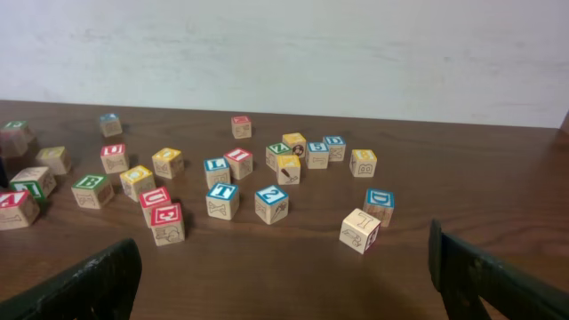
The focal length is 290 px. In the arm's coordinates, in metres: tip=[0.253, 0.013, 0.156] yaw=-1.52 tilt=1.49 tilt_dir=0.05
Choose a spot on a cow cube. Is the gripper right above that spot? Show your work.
Cow cube: pixel (19, 204)
Spot straight below the gripper: below the image
Error right in the image: about -0.284 m
Error up in the image: about 0.178 m
Image right, in the arm's axes = (cos(yaw), sin(yaw)) = (cos(-1.52), sin(-1.52)) = (0.051, -0.999)
Image up, in the arm's axes = (-sin(yaw), cos(yaw)) = (0.999, 0.051)
Move = error right * image right + error up * image up = -0.284 * (0.051, -0.999) + 0.178 * (0.999, 0.051) = (0.163, 0.293) m
New position = tip + move = (0.253, 0.013) + (0.163, 0.293) = (0.416, 0.306) m
Length of the move = sqrt(0.163^2 + 0.293^2) = 0.335 m
Lined up (within 0.02 m)? 0.335 >= 0.02, so no
